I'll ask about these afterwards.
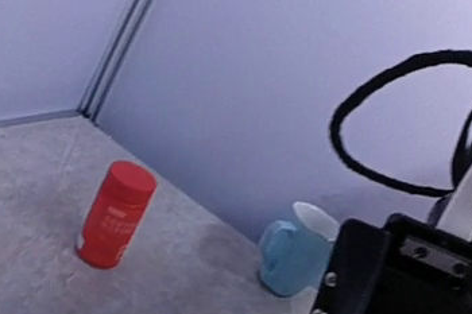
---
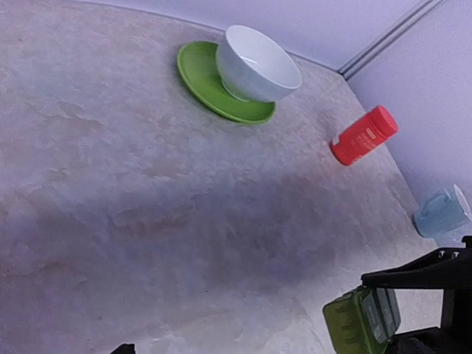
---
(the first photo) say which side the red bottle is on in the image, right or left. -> Left
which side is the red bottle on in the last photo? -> Right
